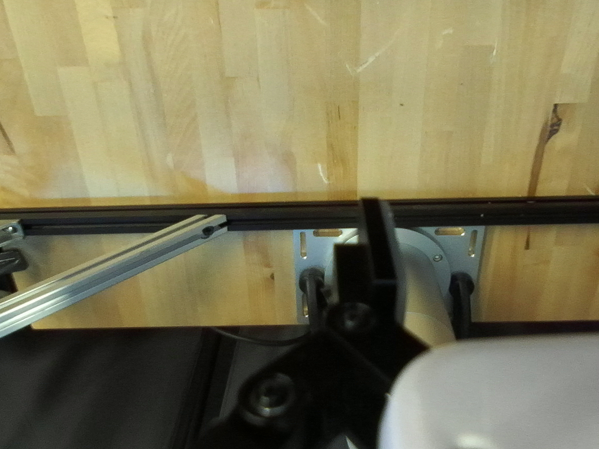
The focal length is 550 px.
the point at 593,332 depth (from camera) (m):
0.579
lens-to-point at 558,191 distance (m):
0.492
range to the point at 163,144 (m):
0.487
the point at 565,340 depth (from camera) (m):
0.079
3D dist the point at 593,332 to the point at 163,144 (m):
0.487
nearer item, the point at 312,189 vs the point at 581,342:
point at 581,342
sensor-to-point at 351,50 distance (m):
0.435
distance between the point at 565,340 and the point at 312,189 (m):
0.428
